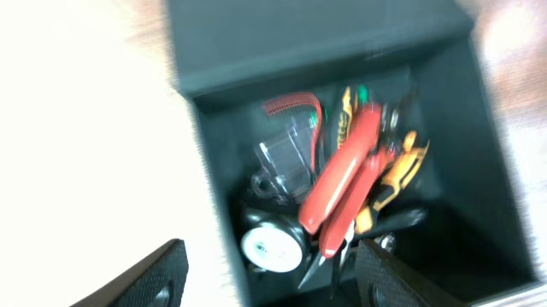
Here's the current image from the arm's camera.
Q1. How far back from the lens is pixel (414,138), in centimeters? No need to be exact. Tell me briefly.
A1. The estimated depth of pixel (414,138) from the camera is 25 centimeters.

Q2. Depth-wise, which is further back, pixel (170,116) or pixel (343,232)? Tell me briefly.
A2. Measured from the camera, the farther of pixel (170,116) and pixel (343,232) is pixel (170,116).

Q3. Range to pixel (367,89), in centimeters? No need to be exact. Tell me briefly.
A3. Relative to the camera, pixel (367,89) sits at a depth of 25 centimeters.

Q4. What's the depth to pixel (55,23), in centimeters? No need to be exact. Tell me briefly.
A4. Relative to the camera, pixel (55,23) sits at a depth of 24 centimeters.

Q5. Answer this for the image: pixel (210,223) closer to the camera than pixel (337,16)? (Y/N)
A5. N

